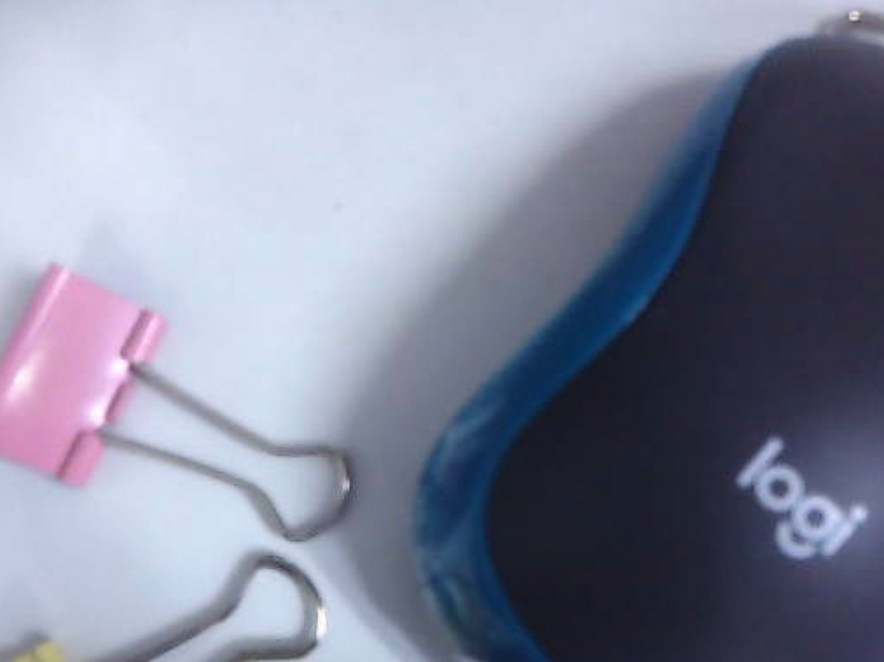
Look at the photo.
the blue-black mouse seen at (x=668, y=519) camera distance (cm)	7.5
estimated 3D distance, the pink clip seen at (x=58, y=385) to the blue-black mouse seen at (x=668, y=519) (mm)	75
